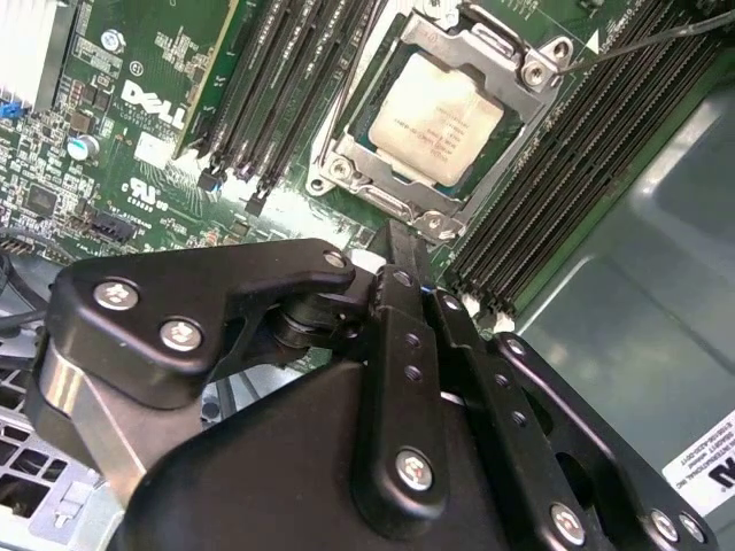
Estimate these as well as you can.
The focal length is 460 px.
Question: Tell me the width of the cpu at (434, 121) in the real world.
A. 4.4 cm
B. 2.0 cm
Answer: A. 4.4 cm

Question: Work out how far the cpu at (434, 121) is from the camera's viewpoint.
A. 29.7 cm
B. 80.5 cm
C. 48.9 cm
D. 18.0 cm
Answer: D. 18.0 cm

